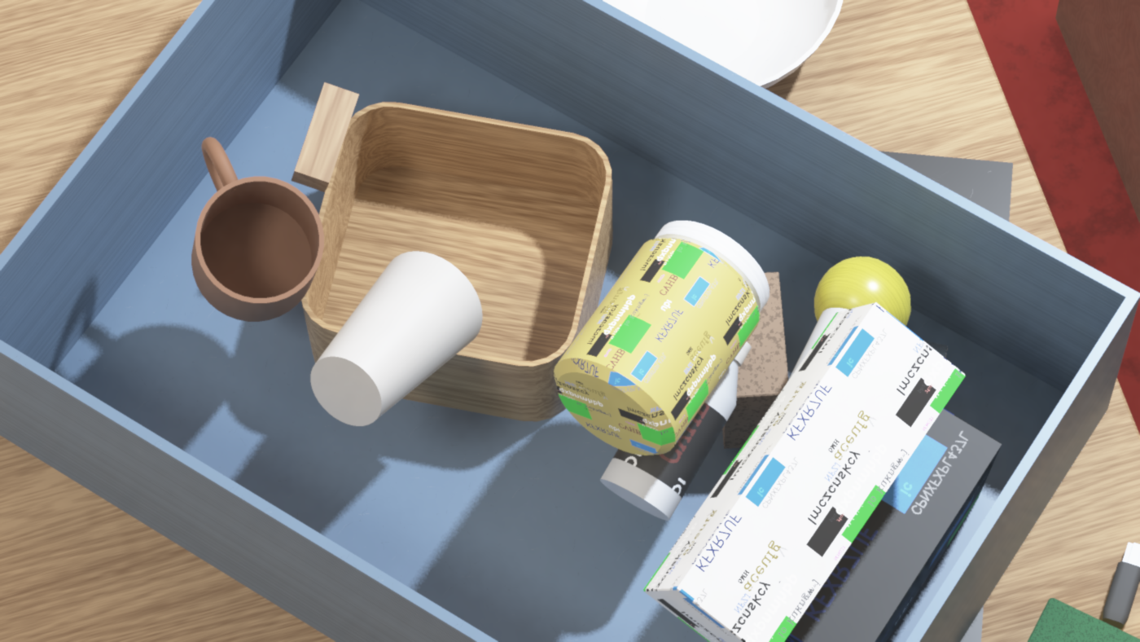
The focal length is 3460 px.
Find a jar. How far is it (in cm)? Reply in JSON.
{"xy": [662, 338], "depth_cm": 203.8}
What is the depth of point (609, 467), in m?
2.12
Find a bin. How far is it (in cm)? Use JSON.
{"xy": [483, 222], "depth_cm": 229.9}
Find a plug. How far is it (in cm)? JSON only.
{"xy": [1123, 588], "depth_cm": 216.9}
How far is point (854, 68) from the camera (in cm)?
235.0
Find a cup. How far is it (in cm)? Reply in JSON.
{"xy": [396, 337], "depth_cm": 207.9}
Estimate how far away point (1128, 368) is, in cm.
320.5
